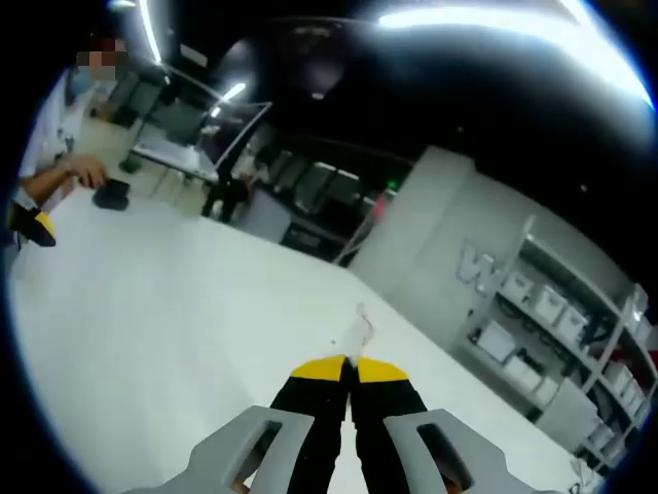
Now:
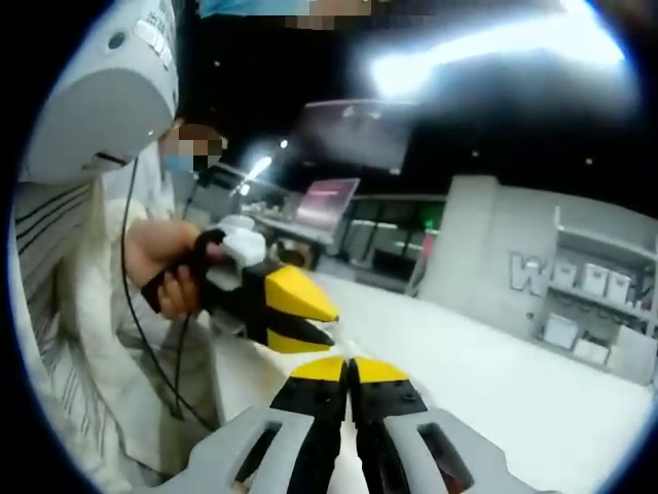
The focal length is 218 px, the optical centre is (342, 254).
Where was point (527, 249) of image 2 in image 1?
[485, 244]
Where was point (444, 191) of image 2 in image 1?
[414, 157]
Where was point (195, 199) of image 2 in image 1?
[154, 115]
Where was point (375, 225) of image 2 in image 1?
[335, 172]
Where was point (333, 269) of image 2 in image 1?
[269, 207]
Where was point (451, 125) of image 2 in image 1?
[445, 94]
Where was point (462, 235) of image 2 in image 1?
[419, 206]
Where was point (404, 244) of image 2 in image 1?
[360, 196]
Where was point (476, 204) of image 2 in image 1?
[445, 180]
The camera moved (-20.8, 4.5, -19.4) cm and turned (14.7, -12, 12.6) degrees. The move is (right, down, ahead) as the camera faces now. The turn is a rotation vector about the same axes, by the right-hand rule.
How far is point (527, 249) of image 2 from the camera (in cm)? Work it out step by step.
Match in image 1: (485, 244)
Lens distortion: too large to triangulate
Depth ≈ 216.9 cm
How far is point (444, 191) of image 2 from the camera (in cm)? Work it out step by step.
Match in image 1: (414, 157)
Lens distortion: too large to triangulate
Depth ≈ 351.0 cm
